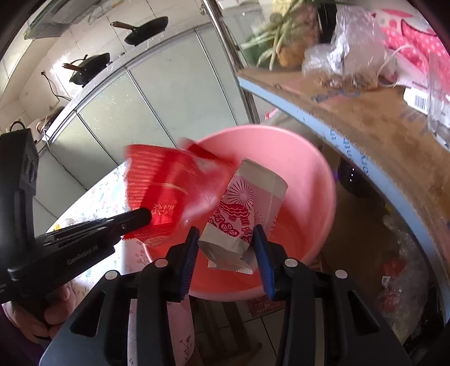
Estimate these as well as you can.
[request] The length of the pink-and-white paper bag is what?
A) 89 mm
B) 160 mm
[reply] A
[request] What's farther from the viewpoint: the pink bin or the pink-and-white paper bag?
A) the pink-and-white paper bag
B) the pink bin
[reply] B
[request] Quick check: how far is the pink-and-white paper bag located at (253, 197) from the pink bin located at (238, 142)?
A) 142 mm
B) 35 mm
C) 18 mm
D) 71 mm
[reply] A
